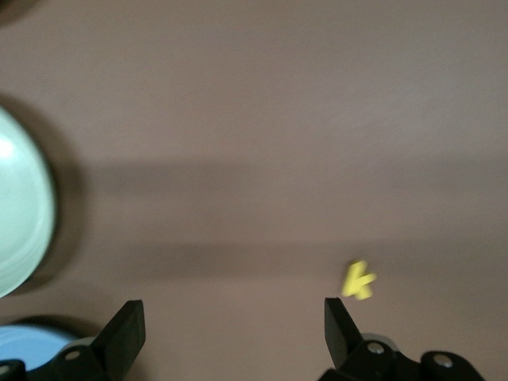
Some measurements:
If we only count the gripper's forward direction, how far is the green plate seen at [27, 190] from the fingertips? 12.3cm
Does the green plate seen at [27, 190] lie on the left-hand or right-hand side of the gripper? left
